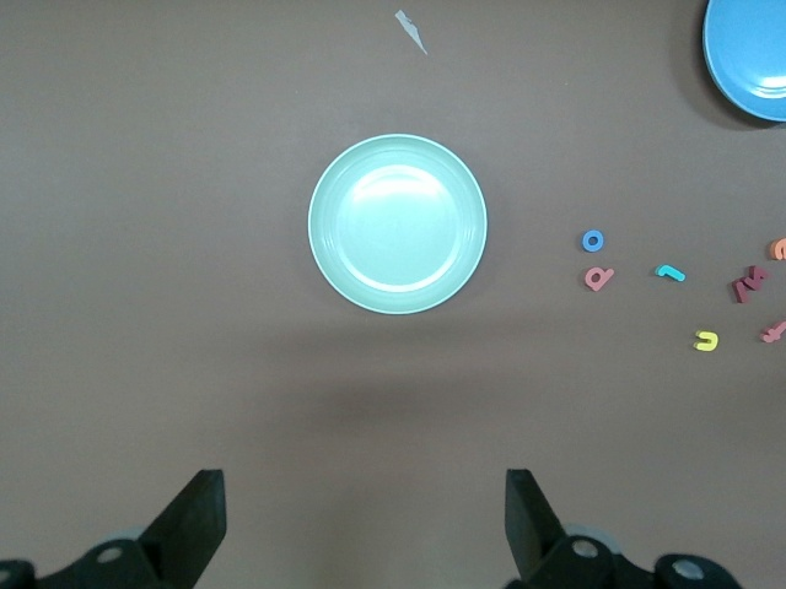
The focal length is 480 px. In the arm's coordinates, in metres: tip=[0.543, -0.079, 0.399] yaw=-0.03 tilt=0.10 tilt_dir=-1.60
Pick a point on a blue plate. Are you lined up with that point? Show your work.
Blue plate: pixel (397, 214)
Spot straight below the gripper: (387, 290)
Error right in the image: about 0.012 m
Error up in the image: about 0.086 m
Image right, in the arm's axes = (cos(yaw), sin(yaw)) = (cos(-0.03), sin(-0.03)) = (1.000, -0.030)
Image up, in the arm's axes = (-sin(yaw), cos(yaw)) = (0.030, 1.000)
Move = error right * image right + error up * image up = 0.012 * (1.000, -0.030) + 0.086 * (0.030, 1.000) = (0.015, 0.086) m
New position = tip + move = (0.543, -0.079) + (0.015, 0.086) = (0.558, 0.007) m
Distance to move = sqrt(0.015^2 + 0.086^2) = 0.087 m
Lined up (within 0.02 m)? 0.087 >= 0.02, so no
